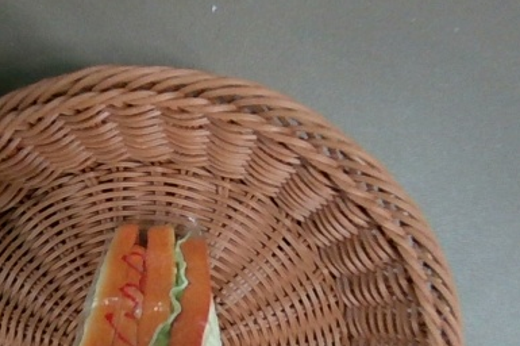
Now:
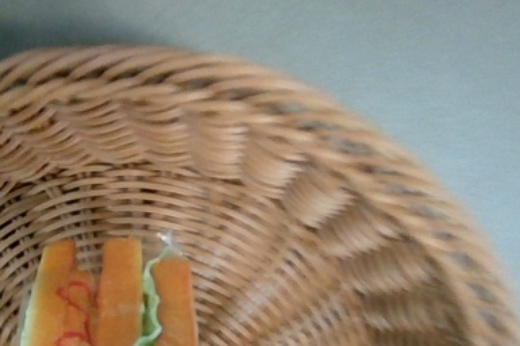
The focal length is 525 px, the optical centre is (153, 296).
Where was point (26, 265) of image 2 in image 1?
[63, 242]
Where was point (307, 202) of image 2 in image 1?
[296, 198]
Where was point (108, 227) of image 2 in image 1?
[136, 213]
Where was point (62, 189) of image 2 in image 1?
[99, 180]
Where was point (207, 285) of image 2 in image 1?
[214, 263]
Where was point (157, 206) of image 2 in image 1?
[177, 197]
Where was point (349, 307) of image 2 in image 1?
[325, 287]
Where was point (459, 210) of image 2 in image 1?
[412, 205]
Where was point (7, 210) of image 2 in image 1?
[50, 195]
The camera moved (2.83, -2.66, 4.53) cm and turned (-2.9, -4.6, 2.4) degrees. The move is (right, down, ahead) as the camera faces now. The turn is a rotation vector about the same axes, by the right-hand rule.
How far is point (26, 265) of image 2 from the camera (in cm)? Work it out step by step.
In image 1: (63, 242)
Lens distortion: small
Without the rotation = (63, 242) rotated by (2.9, 4.6, -2.4) degrees = (103, 219)
Shift in x = 103 - 26 = 77 px
Pixels from centre = 103 - 153 = -50 px
Depth = (focal length * move right - pixels from centre * move ahead) / shift = (525 * 2.83 - (-50) * 4.53) / 77 = (1485.75 - (-226.5)) / 77 = 1712.25 / 77 = 22.2 cm
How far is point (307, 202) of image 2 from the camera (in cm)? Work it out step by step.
In image 1: (296, 198)
Lens distortion: small
Without the rotation = (296, 198) rotated by (2.9, 4.6, -2.4) degrees = (339, 160)
Shift in y = 160 - 202 = -42 px
Pixels from centre = 160 - 296 = -136 px
Depth = (focal length * move down - pixels from centre * move ahead) / shift = (525 * (-2.66) - (-136) * 4.53) / (-42) = (-1396.5 - (-616.08)) / (-42) = -780.42 / (-42) = 18.6 cm
